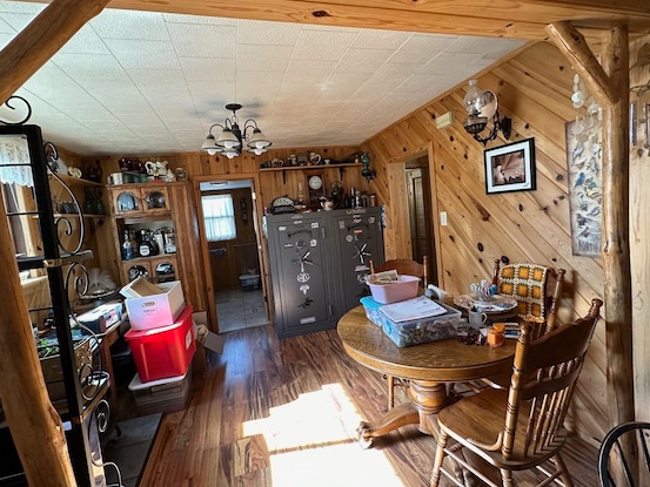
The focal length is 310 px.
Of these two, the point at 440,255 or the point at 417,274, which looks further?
the point at 440,255

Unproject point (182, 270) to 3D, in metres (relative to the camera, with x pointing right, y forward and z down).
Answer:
(-1.70, 3.72, 0.32)

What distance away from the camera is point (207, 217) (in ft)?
21.7

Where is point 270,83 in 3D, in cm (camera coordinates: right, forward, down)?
(-38, 213, -111)

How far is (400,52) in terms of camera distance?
6.06 feet

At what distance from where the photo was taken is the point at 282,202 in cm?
403

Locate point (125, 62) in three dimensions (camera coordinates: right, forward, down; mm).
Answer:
(-1109, 1698, -1006)

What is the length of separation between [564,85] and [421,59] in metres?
0.82

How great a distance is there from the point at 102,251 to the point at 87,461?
331cm

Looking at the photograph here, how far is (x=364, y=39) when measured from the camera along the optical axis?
5.46 ft

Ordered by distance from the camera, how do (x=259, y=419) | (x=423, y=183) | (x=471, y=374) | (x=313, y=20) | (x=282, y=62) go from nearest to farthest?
(x=313, y=20) → (x=471, y=374) → (x=282, y=62) → (x=259, y=419) → (x=423, y=183)

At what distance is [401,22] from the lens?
3.50 ft

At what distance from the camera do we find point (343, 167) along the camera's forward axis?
441 centimetres

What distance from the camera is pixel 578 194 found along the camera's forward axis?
1.78m

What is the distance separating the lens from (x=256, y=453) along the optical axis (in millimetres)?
1971

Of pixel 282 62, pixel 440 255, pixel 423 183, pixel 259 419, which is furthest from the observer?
pixel 423 183

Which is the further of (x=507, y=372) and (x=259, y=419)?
(x=259, y=419)

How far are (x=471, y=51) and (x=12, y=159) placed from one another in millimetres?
2986

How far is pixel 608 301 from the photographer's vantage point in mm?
1307

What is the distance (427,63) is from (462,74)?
0.40 m

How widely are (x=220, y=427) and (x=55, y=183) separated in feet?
9.02

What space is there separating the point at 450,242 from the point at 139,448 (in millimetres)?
2832

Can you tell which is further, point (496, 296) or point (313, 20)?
point (496, 296)
